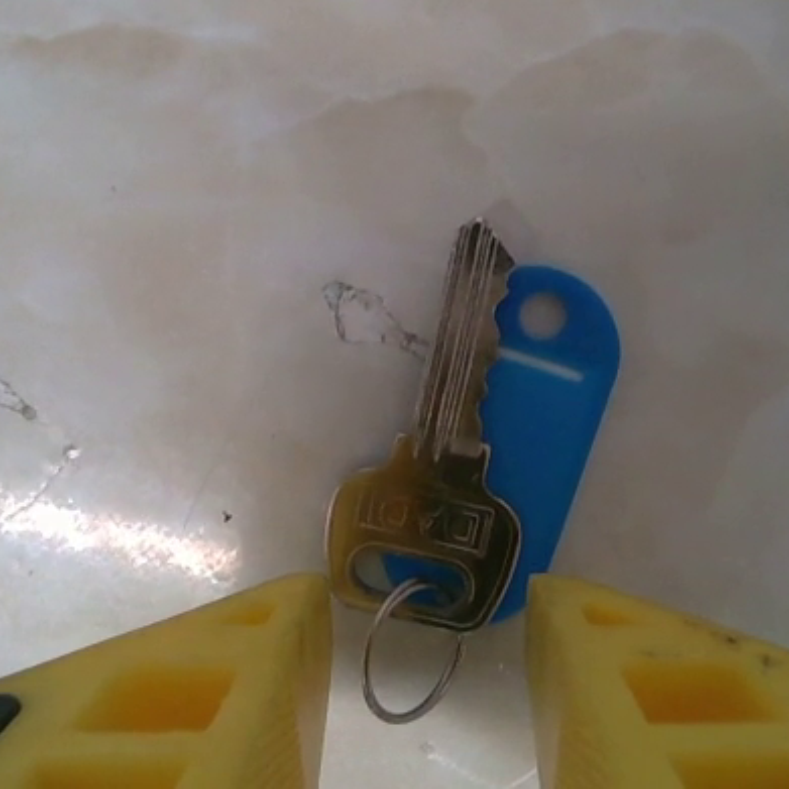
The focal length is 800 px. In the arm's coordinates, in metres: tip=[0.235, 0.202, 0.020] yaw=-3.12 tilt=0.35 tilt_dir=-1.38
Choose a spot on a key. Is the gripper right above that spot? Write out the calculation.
Key: pixel (428, 477)
Spot straight below the gripper: (433, 578)
Gap right in the picture ≈ -0.001 m
Gap up in the picture ≈ 0.013 m
Picture right, in the arm's axes = (cos(yaw), sin(yaw)) = (cos(-3.12), sin(-3.12)) = (-1.000, -0.022)
Picture up, in the arm's axes = (-sin(yaw), cos(yaw)) = (0.022, -1.000)
Move = gap right * picture right + gap up * picture up = -0.001 * (-1.000, -0.022) + 0.013 * (0.022, -1.000) = (0.001, -0.013) m
New position = tip + move = (0.235, 0.202) + (0.001, -0.013) = (0.236, 0.189) m
Length of the move = sqrt(0.001^2 + (-0.013)^2) = 0.013 m
Lined up (within 0.02 m)? 0.013 < 0.02, so yes
